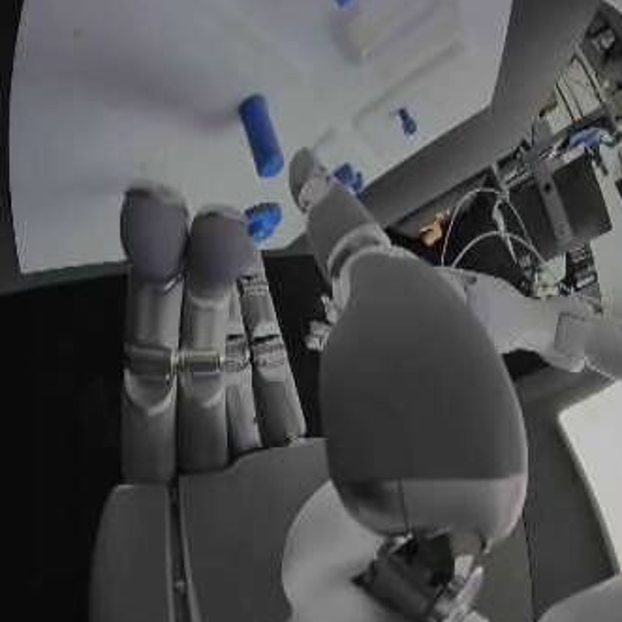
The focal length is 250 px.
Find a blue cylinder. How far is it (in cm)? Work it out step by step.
Location: (256, 117)
Opposite edges: (250, 98), (274, 176)
Span in pixels = √((274 − 250)² + (176 − 98)²) = 82 px
Real span ≈ 4.4 cm
Distance = focal length × real span / span in pixels = 250 × 4.4 / 82 = 13.4 cm
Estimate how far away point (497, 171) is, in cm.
90.8
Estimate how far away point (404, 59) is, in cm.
14.9
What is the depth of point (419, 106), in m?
0.209
